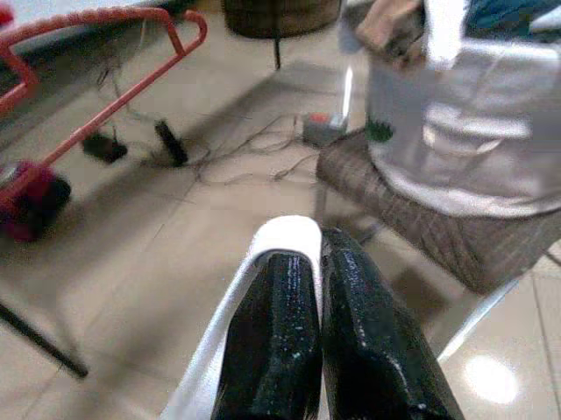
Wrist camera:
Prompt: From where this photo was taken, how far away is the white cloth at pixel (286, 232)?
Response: 8.7 centimeters

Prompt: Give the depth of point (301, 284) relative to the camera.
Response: 7.0 centimeters

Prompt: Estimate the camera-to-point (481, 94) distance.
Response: 43.8 centimeters

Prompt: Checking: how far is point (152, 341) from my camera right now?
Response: 86.3 centimeters

